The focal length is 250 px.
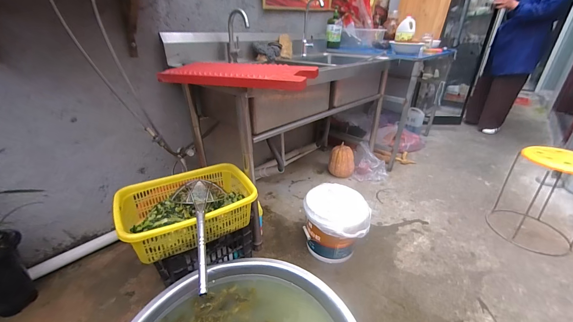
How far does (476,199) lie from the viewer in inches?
59.14

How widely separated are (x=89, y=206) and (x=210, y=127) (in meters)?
0.621

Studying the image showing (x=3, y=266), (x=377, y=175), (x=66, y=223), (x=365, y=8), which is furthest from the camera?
(x=365, y=8)

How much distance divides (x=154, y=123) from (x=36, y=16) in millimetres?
521

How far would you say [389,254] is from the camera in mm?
1150

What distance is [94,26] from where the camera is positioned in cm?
81.3

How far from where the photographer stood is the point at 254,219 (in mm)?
1063

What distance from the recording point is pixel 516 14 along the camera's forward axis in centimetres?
202.0

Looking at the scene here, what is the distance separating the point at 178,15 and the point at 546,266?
1947 mm

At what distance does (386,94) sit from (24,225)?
187.2cm

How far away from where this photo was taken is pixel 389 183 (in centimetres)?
166.2

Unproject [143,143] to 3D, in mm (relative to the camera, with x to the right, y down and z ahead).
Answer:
(-657, -79, 1161)

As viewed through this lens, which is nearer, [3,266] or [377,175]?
[3,266]

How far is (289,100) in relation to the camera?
1.039 meters

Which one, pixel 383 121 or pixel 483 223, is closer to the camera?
pixel 483 223

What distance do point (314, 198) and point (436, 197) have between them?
0.889m

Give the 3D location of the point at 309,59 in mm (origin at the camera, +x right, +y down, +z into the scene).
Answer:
(154, -675, 1670)

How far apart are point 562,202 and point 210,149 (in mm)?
2055

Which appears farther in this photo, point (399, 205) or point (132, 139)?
point (399, 205)

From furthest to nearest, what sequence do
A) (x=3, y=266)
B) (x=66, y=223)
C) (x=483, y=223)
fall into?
(x=483, y=223) > (x=66, y=223) > (x=3, y=266)

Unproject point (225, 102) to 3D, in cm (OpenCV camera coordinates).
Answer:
(-30.7, -29.3, 126.5)

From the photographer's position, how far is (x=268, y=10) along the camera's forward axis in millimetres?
1453

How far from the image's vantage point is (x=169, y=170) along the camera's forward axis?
132.9 centimetres
